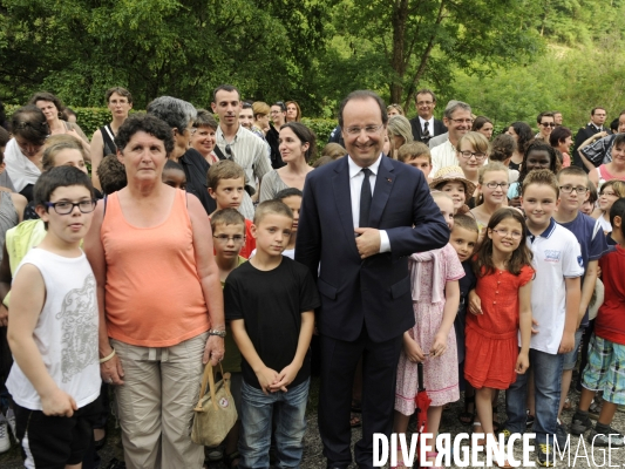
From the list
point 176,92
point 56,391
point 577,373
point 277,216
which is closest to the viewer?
point 56,391

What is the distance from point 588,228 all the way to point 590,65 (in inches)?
740

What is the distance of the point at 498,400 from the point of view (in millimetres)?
4478

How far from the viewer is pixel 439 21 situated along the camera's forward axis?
1625 centimetres

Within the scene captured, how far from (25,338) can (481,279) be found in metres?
2.73

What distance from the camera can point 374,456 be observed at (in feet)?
10.6

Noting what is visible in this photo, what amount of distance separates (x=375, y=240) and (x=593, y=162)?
5843mm

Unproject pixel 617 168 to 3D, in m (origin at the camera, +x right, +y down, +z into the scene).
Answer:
(3.19, -0.69, 5.57)

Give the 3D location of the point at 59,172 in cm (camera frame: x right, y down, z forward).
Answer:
(-118, -29, 256)

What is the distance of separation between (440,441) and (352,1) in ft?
52.1

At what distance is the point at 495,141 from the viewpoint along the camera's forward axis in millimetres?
5618

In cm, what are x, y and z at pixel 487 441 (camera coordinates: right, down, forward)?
(119, 141, 367)

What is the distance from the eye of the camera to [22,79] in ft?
59.5

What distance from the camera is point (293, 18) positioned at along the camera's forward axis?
1760 cm

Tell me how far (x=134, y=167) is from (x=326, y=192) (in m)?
0.99

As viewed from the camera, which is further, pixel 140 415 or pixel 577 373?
pixel 577 373

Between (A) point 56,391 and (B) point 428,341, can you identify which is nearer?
(A) point 56,391

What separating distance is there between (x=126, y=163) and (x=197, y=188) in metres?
1.38

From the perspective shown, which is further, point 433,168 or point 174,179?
point 433,168

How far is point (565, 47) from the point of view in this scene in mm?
34754

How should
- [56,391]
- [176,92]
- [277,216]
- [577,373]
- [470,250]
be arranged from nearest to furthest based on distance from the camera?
[56,391], [277,216], [470,250], [577,373], [176,92]

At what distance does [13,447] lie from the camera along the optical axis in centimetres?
362

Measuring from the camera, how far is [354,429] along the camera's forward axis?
4.04m
